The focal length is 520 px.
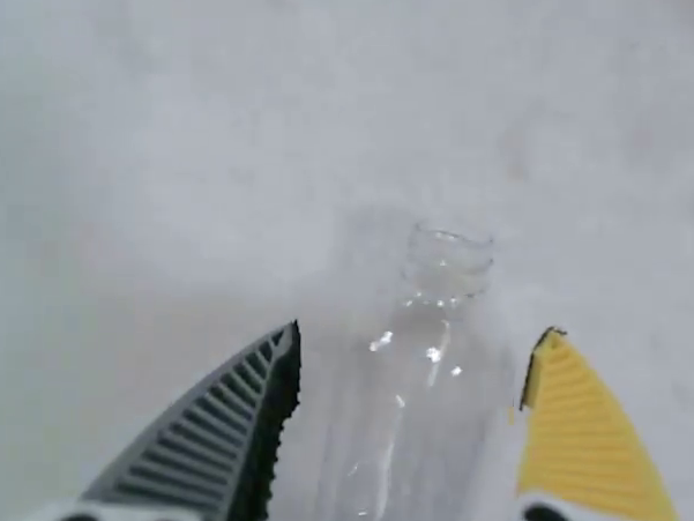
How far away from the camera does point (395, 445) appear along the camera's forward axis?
171mm

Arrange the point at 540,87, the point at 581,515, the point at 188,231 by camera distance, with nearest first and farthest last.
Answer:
the point at 581,515, the point at 540,87, the point at 188,231

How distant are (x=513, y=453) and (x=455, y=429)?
0.76 inches

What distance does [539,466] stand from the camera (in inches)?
3.44

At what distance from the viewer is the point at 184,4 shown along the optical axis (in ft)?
0.452

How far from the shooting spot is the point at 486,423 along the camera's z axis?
0.163m

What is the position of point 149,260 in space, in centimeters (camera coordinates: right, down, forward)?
(-6.2, 0.0, 16.2)

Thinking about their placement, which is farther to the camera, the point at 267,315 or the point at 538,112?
the point at 267,315

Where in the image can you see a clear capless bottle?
(437,329)

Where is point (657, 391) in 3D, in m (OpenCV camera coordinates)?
(0.089, 0.038, 0.152)

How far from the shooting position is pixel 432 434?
0.549 ft

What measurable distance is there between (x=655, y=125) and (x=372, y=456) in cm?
12.7

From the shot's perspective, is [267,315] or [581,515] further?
[267,315]

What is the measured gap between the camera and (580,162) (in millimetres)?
136

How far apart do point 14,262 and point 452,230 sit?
14.1 centimetres

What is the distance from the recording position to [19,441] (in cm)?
19.2

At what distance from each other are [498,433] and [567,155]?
8.6 cm

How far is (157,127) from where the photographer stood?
5.86 inches
